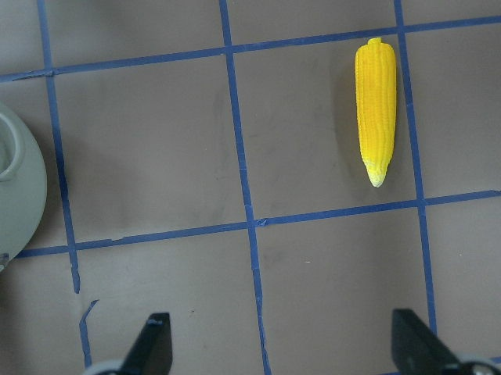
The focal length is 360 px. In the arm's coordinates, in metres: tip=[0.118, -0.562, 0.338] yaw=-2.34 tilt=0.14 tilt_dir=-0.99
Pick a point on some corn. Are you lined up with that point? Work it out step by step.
Corn: at (374, 58)
Where the gripper would land: (256, 239)
Error right in the image ≈ 0.149 m
Error up in the image ≈ 0.224 m
Image right, in the arm's axes = (cos(yaw), sin(yaw)) = (cos(-2.34), sin(-2.34)) = (-0.696, -0.718)
Image up, in the arm's axes = (-sin(yaw), cos(yaw)) = (0.718, -0.696)
Move = error right * image right + error up * image up = 0.149 * (-0.696, -0.718) + 0.224 * (0.718, -0.696) = (0.057, -0.263) m
New position = tip + move = (0.118, -0.562) + (0.057, -0.263) = (0.175, -0.825) m
Length of the move = sqrt(0.057^2 + (-0.263)^2) = 0.269 m
Lined up (within 0.02 m)? 0.269 >= 0.02, so no
